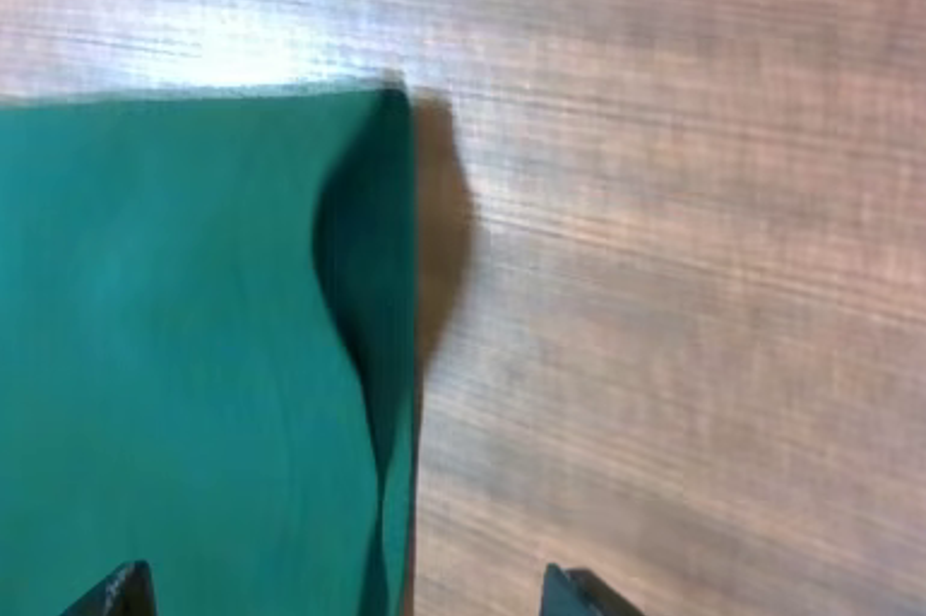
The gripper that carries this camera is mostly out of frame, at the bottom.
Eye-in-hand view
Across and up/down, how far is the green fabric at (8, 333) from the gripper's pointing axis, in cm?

left: 10.2 cm, then down: 2.4 cm

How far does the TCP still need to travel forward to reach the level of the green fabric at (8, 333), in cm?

~12.4 cm

